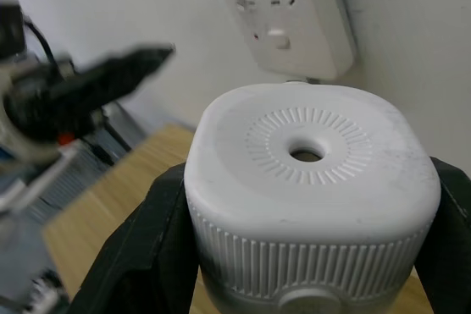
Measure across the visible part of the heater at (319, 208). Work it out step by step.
Real size: about 5.0 cm
Opposite edges: (188, 208), (437, 208)
Apparent size = 437 - 188 = 249 px
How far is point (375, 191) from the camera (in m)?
0.067
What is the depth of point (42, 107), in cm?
21.4
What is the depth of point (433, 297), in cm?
7.5
